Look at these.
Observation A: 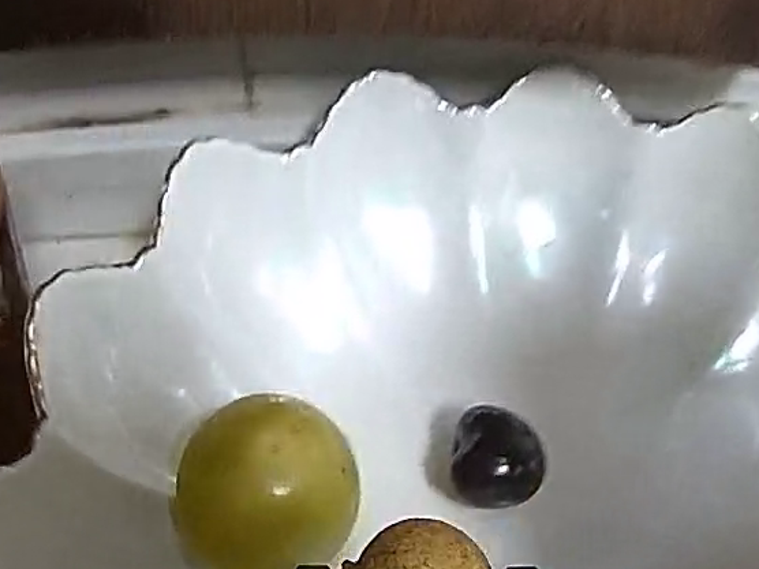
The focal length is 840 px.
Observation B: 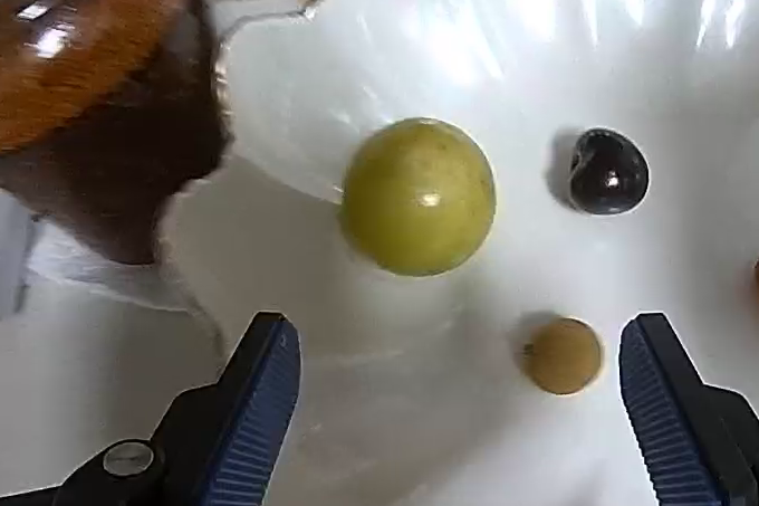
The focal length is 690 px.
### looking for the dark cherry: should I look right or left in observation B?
right

